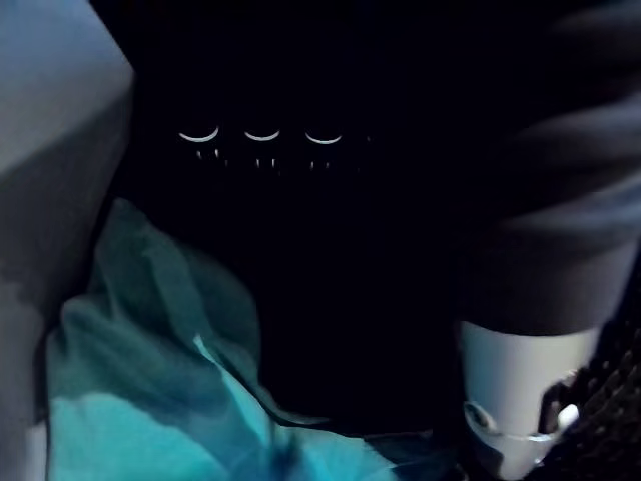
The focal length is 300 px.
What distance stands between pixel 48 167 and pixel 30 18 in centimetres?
6.2

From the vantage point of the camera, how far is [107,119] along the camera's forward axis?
5.9 centimetres

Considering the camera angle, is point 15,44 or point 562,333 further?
point 15,44

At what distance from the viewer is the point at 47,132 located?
0.049m

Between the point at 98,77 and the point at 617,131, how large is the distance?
0.346 ft

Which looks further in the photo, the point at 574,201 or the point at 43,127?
the point at 574,201

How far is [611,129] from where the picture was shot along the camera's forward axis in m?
0.064

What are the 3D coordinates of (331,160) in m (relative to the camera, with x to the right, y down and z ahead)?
(0.000, -0.021, 0.072)

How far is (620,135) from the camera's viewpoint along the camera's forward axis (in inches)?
2.51

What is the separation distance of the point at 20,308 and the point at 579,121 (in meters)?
0.118

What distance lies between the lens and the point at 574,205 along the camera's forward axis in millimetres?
71

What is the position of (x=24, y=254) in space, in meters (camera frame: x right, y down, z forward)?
(-0.055, 0.001, 0.055)

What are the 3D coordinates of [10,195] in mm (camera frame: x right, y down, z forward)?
(-52, -9, 49)

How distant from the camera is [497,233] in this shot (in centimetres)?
6.3

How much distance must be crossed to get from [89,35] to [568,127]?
10.5 centimetres

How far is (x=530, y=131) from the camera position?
0.055 meters

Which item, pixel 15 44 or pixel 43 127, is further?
pixel 15 44

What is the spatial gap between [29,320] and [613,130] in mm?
127

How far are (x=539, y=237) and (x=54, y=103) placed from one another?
93 millimetres

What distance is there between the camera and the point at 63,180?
5.5cm

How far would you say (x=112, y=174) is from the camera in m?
0.067
